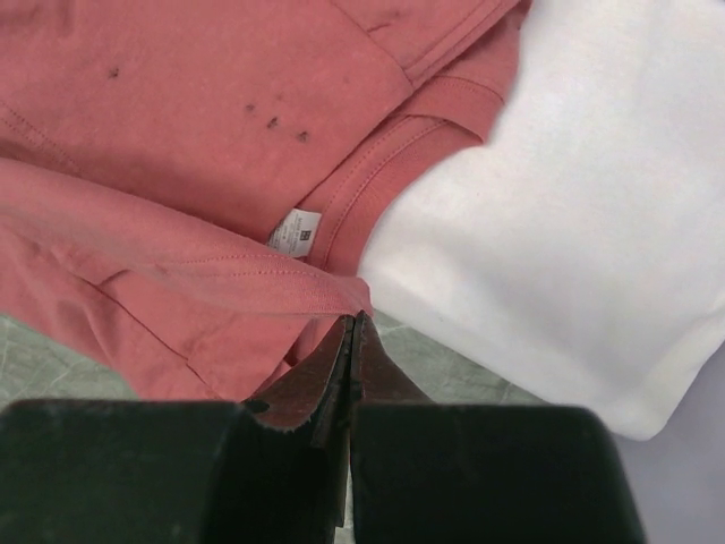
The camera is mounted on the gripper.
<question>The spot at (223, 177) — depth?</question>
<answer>21.8 cm</answer>
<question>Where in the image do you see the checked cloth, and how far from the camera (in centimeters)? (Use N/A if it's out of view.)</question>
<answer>N/A</answer>
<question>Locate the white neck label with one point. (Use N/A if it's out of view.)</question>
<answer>(297, 232)</answer>
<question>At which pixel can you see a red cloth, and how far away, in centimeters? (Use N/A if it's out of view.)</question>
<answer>(171, 113), 21.8 cm</answer>
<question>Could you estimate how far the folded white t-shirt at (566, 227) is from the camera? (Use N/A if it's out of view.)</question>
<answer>23.3 cm</answer>
